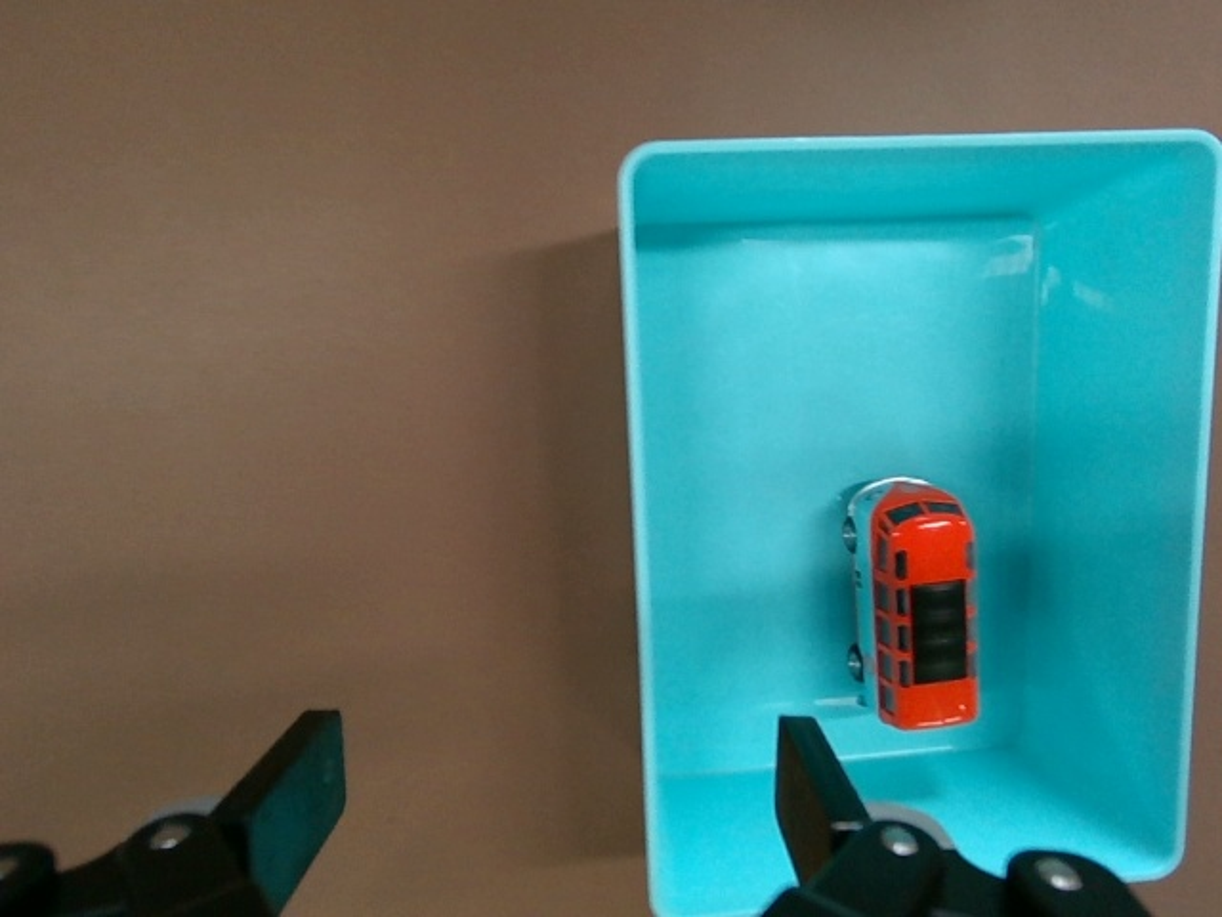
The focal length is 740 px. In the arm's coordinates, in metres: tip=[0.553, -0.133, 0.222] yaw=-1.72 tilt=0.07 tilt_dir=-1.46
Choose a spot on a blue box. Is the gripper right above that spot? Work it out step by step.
Blue box: at (800, 383)
Spot straight below the gripper: (562, 533)
Gap right in the image ≈ 0.127 m
Gap up in the image ≈ 0.078 m
Image right, in the arm's axes = (cos(yaw), sin(yaw)) = (cos(-1.72), sin(-1.72)) = (-0.149, -0.989)
Image up, in the arm's axes = (-sin(yaw), cos(yaw)) = (0.989, -0.149)
Move = gap right × image right + gap up × image up = 0.127 × (-0.149, -0.989) + 0.078 × (0.989, -0.149) = (0.058, -0.137) m
Target = tip + move = (0.553, -0.133) + (0.058, -0.137) = (0.611, -0.270) m
Length of the move = √(0.058² + (-0.137)²) = 0.149 m
Lined up (within 0.02 m)? 0.149 ≥ 0.02, so no
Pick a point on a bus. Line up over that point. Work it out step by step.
Bus: at (925, 606)
Spot straight below the gripper: (562, 533)
Gap right in the image ≈ 0.171 m
Gap up in the image ≈ -0.029 m
Image right, in the arm's axes = (cos(yaw), sin(yaw)) = (cos(-1.72), sin(-1.72)) = (-0.149, -0.989)
Image up, in the arm's axes = (-sin(yaw), cos(yaw)) = (0.989, -0.149)
Move = gap right × image right + gap up × image up = 0.171 × (-0.149, -0.989) + (-0.029) × (0.989, -0.149) = (-0.054, -0.165) m
Target = tip + move = (0.553, -0.133) + (-0.054, -0.165) = (0.499, -0.298) m
Length of the move = √((-0.054)² + (-0.165)²) = 0.174 m
Lined up to begin with (within 0.02 m)? 0.174 ≥ 0.02, so no
